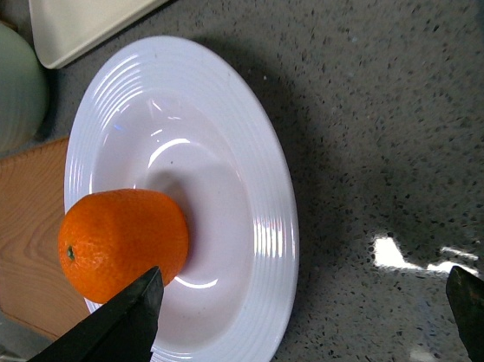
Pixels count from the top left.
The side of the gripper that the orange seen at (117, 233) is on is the left.
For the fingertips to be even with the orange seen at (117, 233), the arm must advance 76 millimetres.
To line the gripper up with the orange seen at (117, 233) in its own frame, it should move 91 millimetres to the left and 40 millimetres down.
